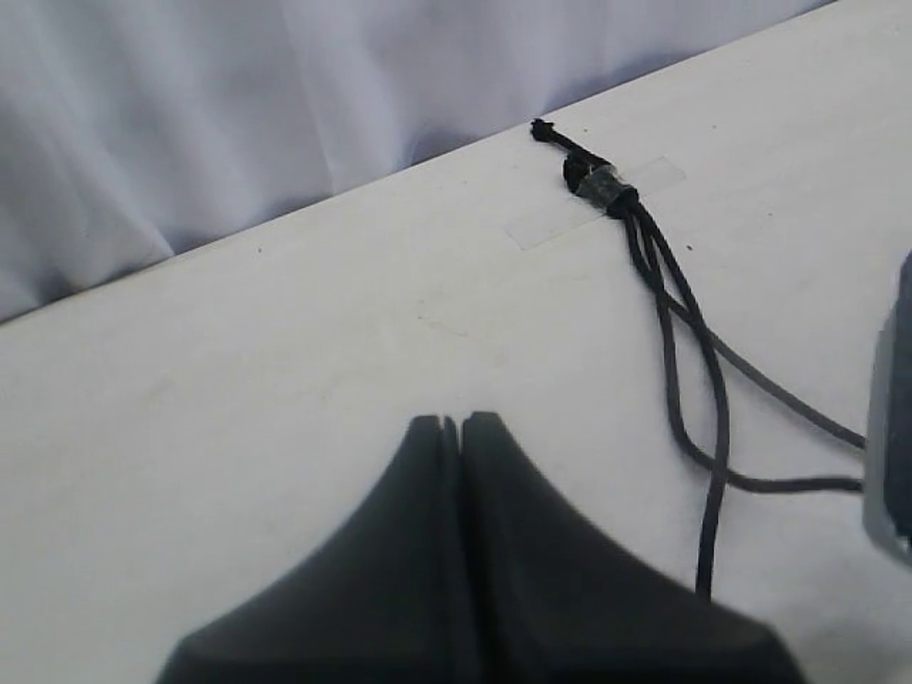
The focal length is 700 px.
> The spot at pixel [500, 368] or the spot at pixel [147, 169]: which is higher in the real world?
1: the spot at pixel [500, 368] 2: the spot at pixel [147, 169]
2: the spot at pixel [147, 169]
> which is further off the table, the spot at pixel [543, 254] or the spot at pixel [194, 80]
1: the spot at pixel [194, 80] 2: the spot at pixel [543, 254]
1: the spot at pixel [194, 80]
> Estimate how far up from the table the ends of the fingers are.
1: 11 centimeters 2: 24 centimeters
2: 24 centimeters
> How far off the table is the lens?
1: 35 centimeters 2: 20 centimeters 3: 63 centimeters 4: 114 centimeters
1: 35 centimeters
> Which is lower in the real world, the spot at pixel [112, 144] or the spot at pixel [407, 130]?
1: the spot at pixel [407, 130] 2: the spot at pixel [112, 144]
1: the spot at pixel [407, 130]
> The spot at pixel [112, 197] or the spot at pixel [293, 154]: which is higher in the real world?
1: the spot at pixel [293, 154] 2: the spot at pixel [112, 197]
2: the spot at pixel [112, 197]
